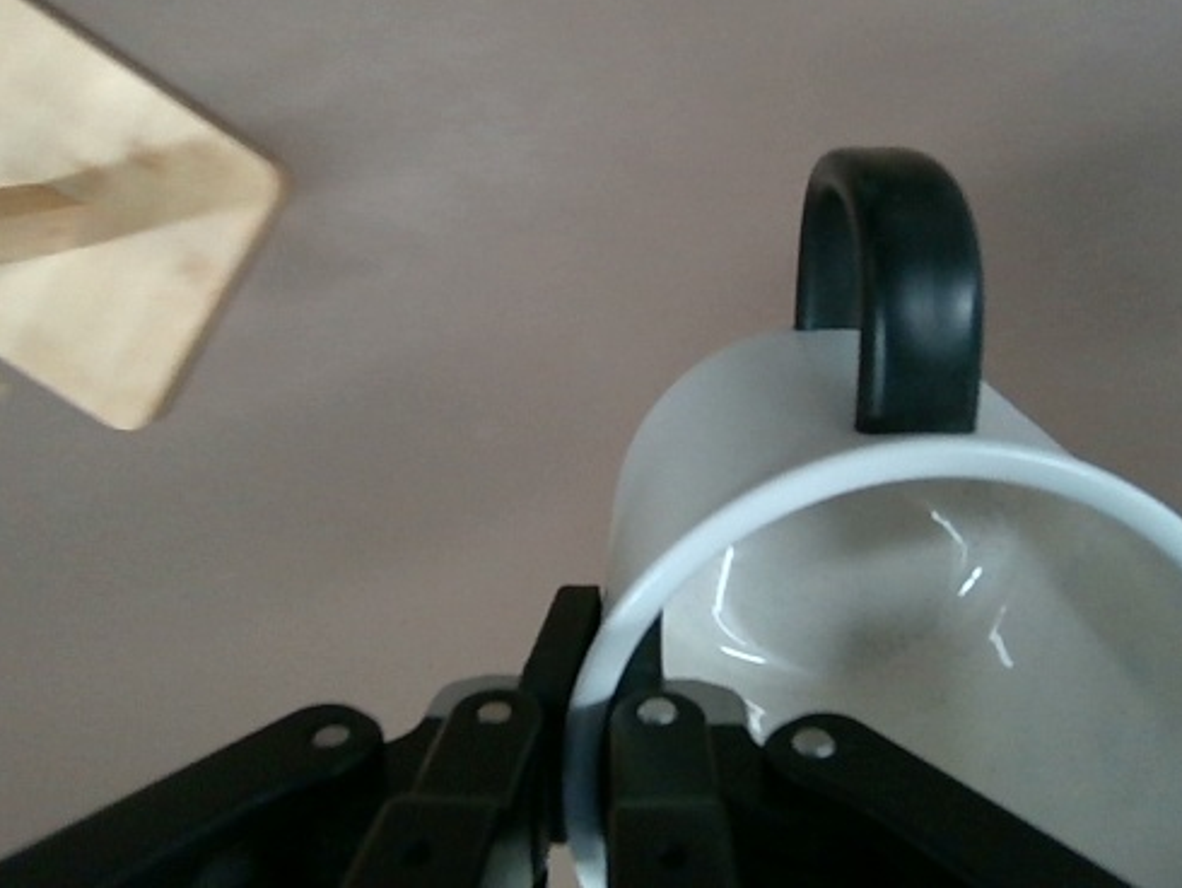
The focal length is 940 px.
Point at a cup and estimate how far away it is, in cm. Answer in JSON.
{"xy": [850, 536], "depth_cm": 18.8}
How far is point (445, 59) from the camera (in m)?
0.431
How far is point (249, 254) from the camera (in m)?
0.452
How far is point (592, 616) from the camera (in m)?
0.149
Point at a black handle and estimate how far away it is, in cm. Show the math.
Location: (886, 242)
Edges: (888, 148), (888, 433)
Size in pixels = 433 - 148 = 285 px
Real size ≈ 4.0 cm
Distance = focal length × real size / size in pixels = 940 × 4.0 / 285 = 13.2 cm
